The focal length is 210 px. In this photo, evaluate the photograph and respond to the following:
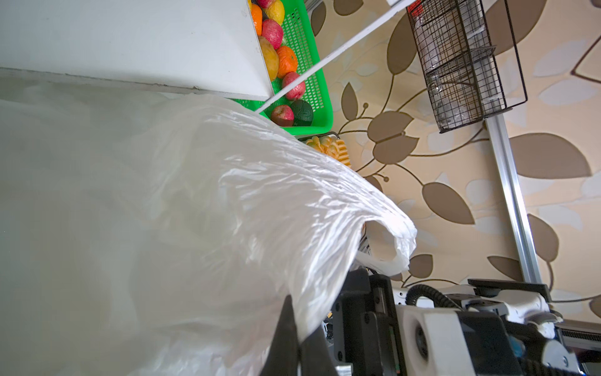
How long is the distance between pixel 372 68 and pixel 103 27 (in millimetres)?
643

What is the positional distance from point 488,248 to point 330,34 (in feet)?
2.480

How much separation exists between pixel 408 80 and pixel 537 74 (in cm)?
25.2

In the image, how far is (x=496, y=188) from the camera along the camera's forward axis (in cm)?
52.8

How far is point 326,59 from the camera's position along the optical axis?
8.69 inches

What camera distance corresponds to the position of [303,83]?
0.524 meters

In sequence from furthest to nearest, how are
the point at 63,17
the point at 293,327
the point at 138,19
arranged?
the point at 138,19, the point at 63,17, the point at 293,327

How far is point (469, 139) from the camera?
537 mm

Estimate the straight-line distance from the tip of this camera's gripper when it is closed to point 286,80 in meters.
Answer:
0.516

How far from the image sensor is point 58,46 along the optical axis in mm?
136

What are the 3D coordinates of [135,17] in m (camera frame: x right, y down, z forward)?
(-0.136, -0.132, 0.173)

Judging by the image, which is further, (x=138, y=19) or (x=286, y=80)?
(x=286, y=80)

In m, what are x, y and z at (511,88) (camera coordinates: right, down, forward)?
(0.468, -0.206, 0.462)

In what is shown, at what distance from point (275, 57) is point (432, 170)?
0.508 metres

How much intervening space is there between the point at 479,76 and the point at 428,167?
0.745 feet

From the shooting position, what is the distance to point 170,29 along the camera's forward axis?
193 mm

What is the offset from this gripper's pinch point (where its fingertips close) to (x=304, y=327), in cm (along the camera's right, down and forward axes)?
(0.2, -0.6, -2.1)

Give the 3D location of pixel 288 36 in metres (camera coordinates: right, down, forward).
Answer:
(-0.031, -0.373, 0.551)

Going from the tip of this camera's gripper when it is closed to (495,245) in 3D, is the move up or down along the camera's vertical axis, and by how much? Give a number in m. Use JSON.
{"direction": "down", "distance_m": 0.091}

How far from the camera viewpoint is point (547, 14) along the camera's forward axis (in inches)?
16.42

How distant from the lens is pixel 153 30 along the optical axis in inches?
7.15

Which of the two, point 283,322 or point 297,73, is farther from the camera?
point 297,73

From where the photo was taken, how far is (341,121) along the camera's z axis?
2.403 ft

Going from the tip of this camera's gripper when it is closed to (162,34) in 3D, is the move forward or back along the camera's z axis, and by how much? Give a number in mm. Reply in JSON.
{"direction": "forward", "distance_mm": 93}

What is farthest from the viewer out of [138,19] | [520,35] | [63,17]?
[520,35]

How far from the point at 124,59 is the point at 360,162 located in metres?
0.661
